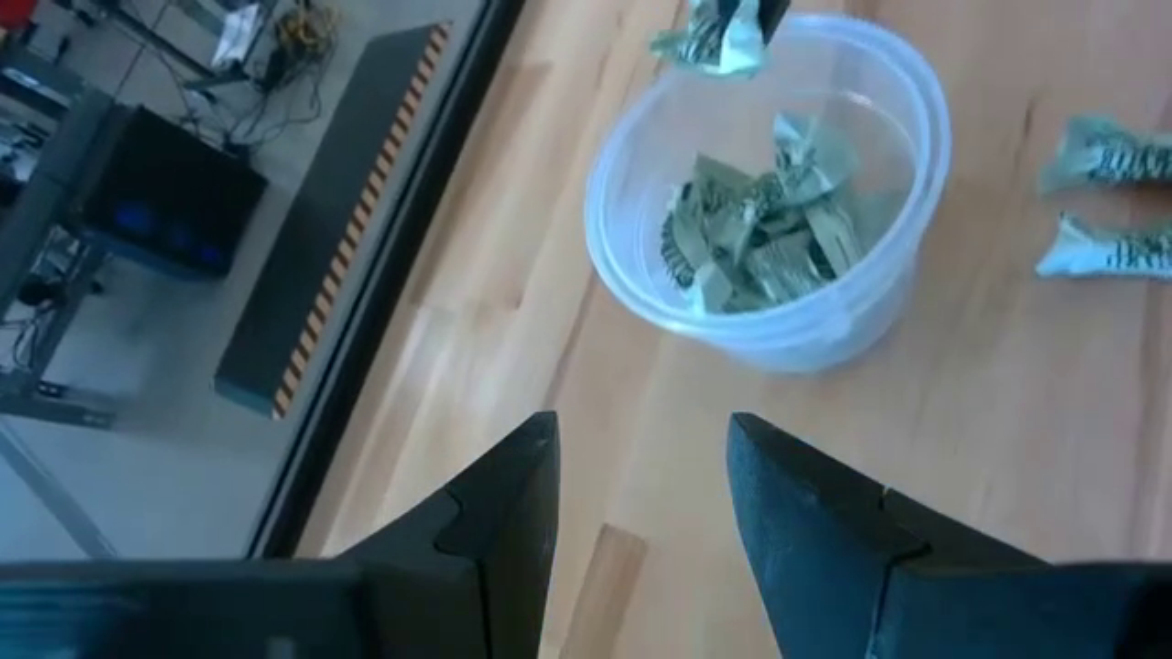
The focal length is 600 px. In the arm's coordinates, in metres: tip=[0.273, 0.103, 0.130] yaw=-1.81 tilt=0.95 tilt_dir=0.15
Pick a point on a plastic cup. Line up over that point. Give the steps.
Plastic cup: at (848, 74)
Where the gripper would land: (792, 542)
Offset right in the picture ≈ 0.054 m
Offset up in the picture ≈ 0.118 m
Picture right, in the arm's axes = (cos(yaw), sin(yaw)) = (cos(-1.81), sin(-1.81)) = (-0.237, -0.972)
Picture up, in the arm's axes = (-sin(yaw), cos(yaw)) = (0.972, -0.237)
Move = offset right · picture right + offset up · picture up = 0.054 · (-0.237, -0.972) + 0.118 · (0.972, -0.237) = (0.102, -0.080) m
New position = tip + move = (0.273, 0.103) + (0.102, -0.080) = (0.375, 0.023) m
Length of the move = √(0.102² + (-0.080)²) = 0.130 m
Already lined up (within 0.02 m)? 0.130 ≥ 0.02, so no
